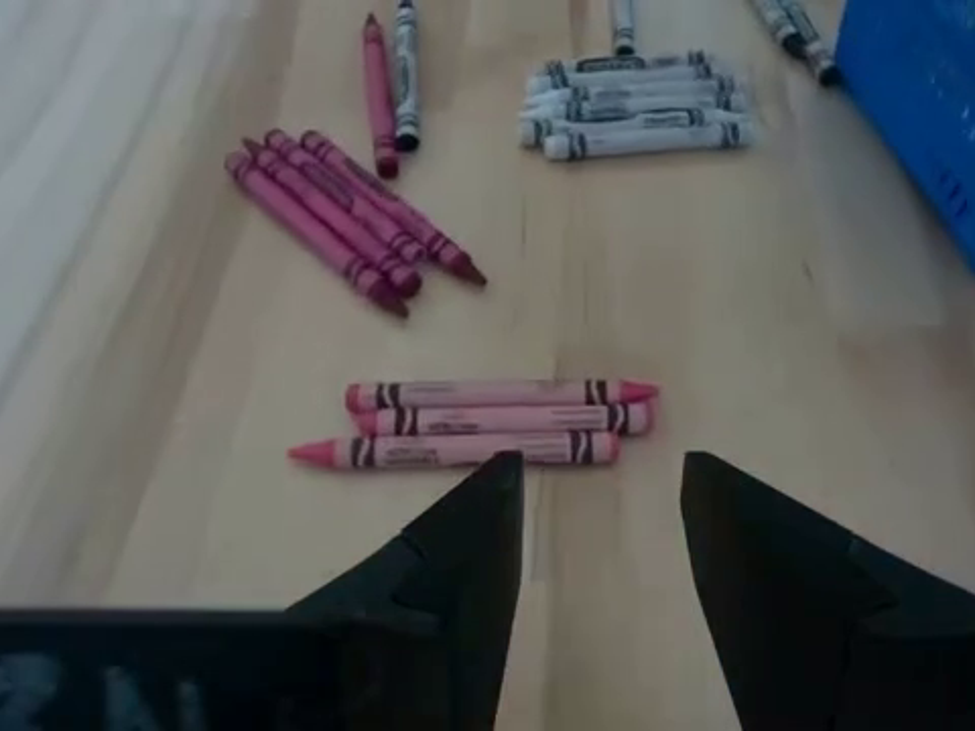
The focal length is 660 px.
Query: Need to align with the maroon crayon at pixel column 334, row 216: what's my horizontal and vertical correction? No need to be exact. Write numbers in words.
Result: left by eighty-three millimetres, then up by twenty-nine millimetres
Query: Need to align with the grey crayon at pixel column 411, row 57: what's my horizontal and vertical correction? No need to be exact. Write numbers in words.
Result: left by sixty-six millimetres, then up by eighty-four millimetres
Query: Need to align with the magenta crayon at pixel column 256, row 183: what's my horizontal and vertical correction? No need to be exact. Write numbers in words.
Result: left by one hundred twelve millimetres, then up by thirty-nine millimetres
